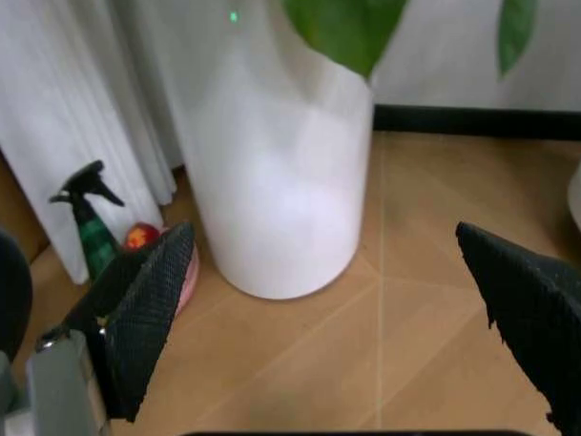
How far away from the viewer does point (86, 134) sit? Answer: roughly 22.3 inches
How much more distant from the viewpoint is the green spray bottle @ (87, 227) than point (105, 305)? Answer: roughly 18.1 inches
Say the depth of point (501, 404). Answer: roughly 17.5 inches
